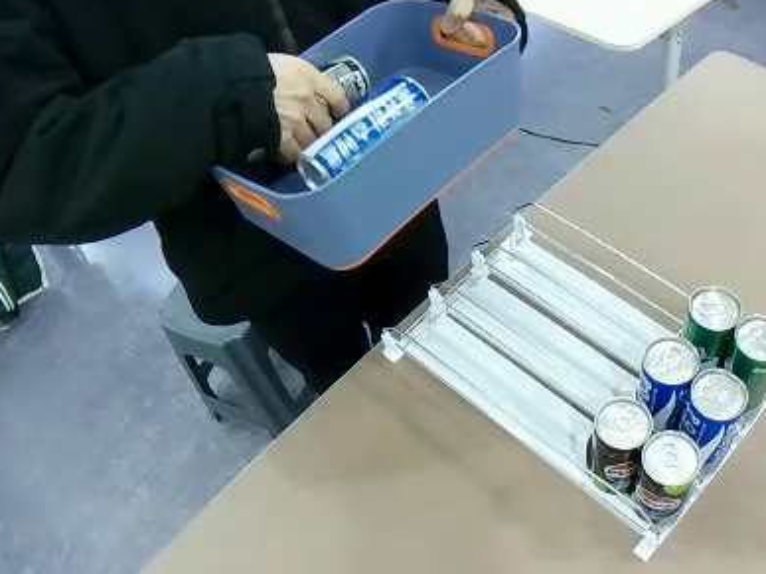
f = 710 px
Question: Let's figure out how wide the cans is. Give it in cm.
Answer: 4.9 centimetres

Question: So how far is the dispenser at column 537, row 320 from the blue can at column 362, row 133, in cm?
Answer: 32.2 centimetres

Question: camera to the dispenser distance pls
Give it in cm.
Answer: 81.6 centimetres

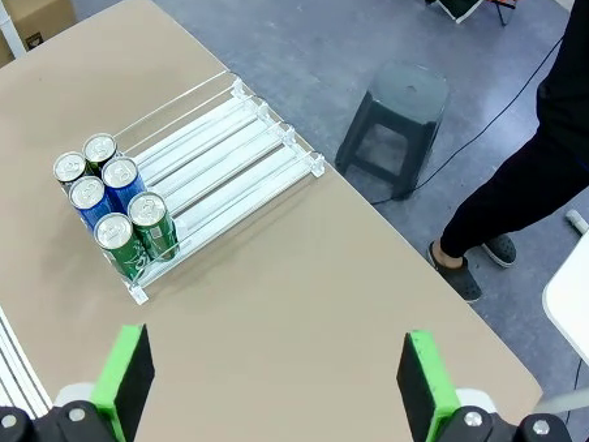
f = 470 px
Question: Let's figure out how wide the grey stool is. Give it in cm.
Answer: 28.9 centimetres

Question: camera to the grey stool distance pls
Give it in cm.
Answer: 147.5 centimetres

